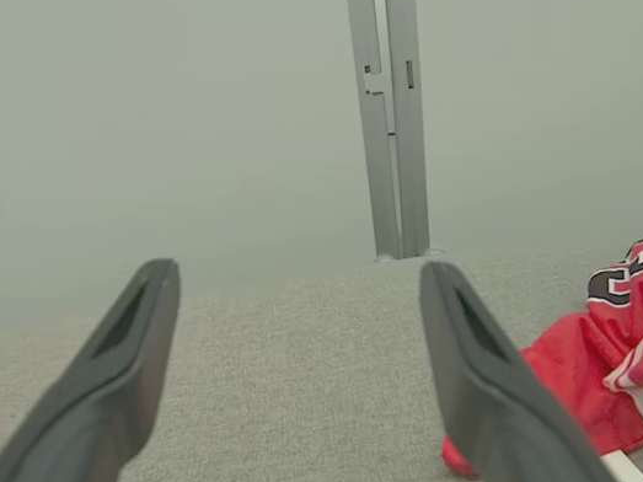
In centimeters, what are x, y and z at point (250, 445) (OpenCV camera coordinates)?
(-3.9, 11.4, 32.8)

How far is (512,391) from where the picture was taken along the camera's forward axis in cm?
8.1

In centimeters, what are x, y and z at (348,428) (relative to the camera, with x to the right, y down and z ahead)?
(1.5, 10.4, 33.2)

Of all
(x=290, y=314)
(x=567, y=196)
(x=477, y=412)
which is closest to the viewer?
(x=477, y=412)

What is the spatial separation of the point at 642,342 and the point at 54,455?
0.30m

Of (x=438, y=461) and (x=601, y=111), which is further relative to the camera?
(x=601, y=111)

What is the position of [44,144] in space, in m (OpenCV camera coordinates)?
(-0.367, -0.129, 0.772)

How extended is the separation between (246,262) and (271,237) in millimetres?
52

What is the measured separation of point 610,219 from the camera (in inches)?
34.64

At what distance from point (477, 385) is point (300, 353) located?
331mm

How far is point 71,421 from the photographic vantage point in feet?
0.24

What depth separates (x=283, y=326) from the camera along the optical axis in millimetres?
447

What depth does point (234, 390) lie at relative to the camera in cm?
37.7

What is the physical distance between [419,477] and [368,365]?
97 millimetres

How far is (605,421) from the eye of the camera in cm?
29.4

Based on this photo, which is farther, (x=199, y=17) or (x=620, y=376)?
(x=199, y=17)

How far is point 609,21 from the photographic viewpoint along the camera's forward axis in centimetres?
78.4

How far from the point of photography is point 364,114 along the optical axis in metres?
0.80

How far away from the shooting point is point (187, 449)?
333mm

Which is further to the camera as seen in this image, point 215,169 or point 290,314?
point 215,169

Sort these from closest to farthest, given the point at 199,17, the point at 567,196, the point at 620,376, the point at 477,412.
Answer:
the point at 477,412, the point at 620,376, the point at 199,17, the point at 567,196

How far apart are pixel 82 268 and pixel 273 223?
0.929 feet

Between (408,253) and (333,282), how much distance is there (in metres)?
0.37
